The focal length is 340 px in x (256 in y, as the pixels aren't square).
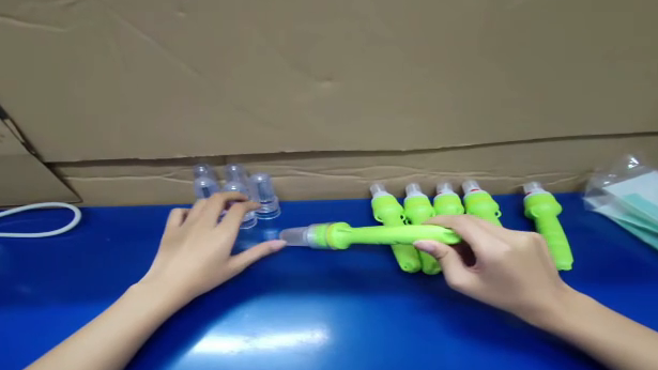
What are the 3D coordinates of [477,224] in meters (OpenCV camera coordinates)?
(0.111, 0.040, 0.266)

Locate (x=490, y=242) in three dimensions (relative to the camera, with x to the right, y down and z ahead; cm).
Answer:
(11.5, 5.5, 24.8)

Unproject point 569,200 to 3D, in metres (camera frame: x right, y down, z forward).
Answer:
(0.318, 0.033, 0.492)

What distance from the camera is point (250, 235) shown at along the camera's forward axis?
47.1 cm

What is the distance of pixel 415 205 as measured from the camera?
0.43 meters

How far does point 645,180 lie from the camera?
0.47 metres

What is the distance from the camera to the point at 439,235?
279 mm

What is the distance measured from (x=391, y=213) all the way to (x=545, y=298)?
0.21 meters

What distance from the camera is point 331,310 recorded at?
0.30 m

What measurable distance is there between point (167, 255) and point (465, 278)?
0.25 meters

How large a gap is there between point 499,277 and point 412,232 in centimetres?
8.0

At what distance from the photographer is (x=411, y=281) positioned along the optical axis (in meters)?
0.34

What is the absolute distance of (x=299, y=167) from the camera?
1.507 ft

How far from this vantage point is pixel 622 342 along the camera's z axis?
225 mm

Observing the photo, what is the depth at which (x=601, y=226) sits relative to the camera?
1.483 feet
